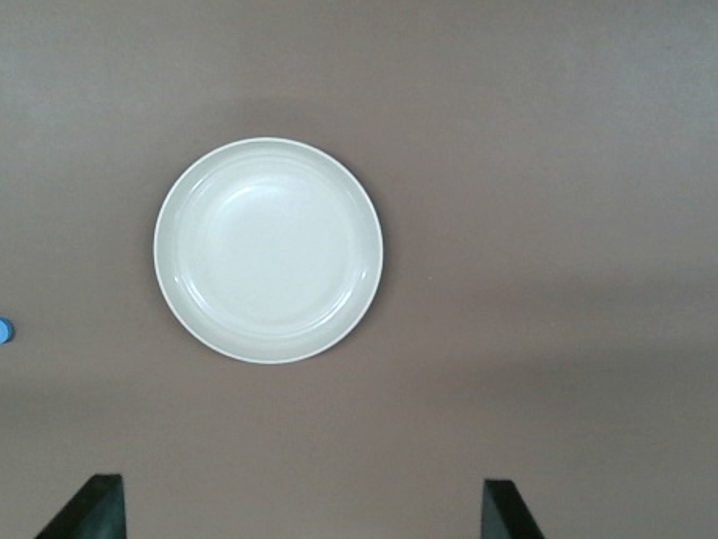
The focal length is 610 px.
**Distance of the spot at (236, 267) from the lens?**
550 millimetres

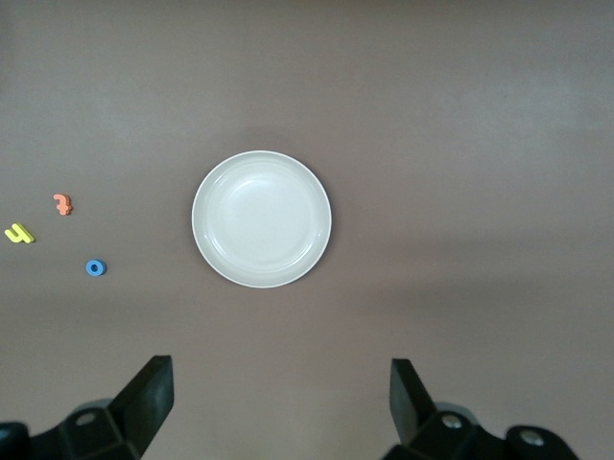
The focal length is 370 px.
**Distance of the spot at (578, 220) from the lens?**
565 millimetres

